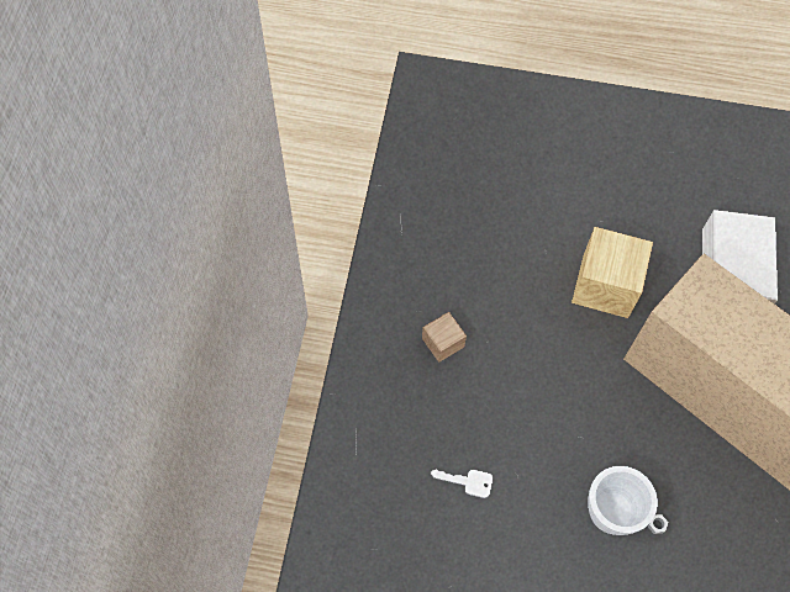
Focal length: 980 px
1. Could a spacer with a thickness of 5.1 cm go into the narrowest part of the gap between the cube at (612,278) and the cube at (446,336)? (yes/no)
yes
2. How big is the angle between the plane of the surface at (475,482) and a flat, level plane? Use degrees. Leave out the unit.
0
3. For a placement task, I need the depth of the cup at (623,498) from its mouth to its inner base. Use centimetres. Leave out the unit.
3.6
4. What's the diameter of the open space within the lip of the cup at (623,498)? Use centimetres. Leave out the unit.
4.2
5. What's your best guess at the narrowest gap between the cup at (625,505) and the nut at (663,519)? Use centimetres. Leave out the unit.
0.9
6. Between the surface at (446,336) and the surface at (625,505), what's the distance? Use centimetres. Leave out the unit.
19.3
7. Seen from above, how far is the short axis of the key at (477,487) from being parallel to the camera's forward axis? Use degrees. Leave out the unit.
13
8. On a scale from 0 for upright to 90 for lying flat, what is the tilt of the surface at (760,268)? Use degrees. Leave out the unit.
90
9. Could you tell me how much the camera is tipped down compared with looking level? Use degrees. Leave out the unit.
64
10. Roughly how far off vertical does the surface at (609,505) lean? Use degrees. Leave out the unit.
90
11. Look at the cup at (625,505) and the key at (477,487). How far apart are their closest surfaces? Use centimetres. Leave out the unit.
7.5
